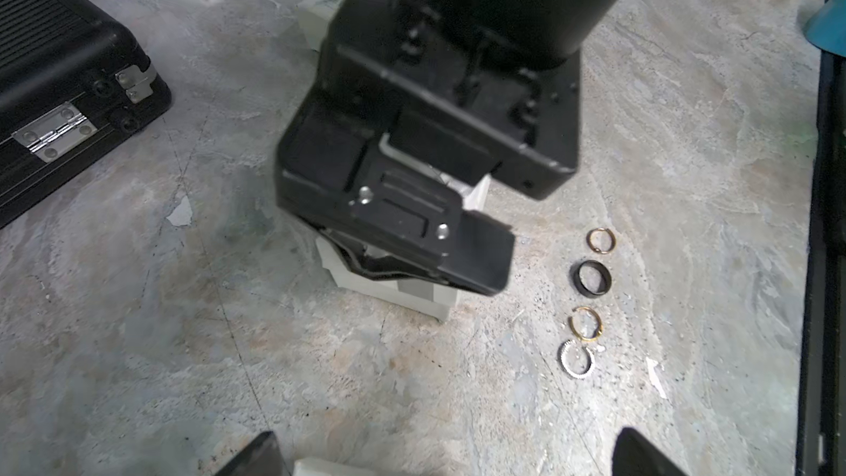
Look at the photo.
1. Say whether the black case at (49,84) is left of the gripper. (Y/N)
Y
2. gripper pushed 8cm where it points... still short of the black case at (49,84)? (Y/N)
Y
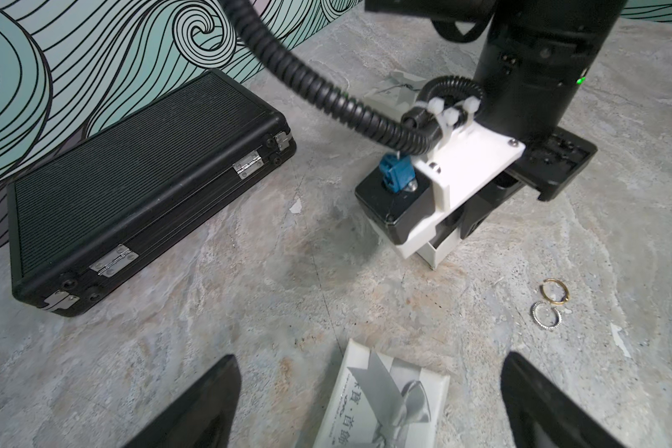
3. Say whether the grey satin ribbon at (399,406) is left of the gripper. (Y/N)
N
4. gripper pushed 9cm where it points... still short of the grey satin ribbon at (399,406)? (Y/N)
N
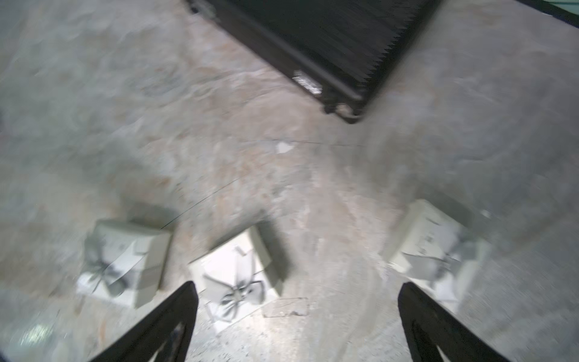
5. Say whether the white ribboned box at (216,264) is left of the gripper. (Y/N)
Y
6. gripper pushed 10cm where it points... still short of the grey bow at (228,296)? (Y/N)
N
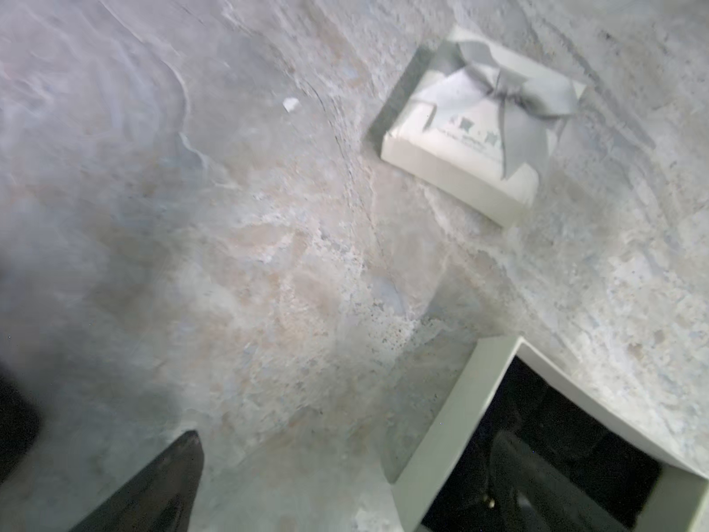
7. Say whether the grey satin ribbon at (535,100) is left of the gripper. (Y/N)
N
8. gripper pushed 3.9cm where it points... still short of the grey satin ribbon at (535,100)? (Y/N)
Y
